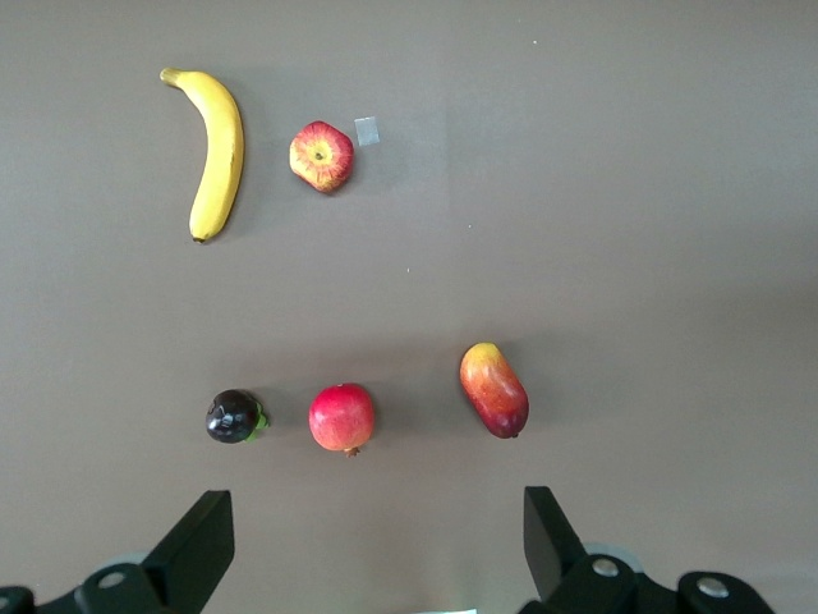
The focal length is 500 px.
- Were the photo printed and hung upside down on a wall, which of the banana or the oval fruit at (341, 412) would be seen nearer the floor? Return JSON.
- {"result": "the banana"}
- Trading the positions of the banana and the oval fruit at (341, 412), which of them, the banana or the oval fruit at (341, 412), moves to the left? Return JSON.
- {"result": "the oval fruit"}
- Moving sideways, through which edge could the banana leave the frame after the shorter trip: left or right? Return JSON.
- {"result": "left"}
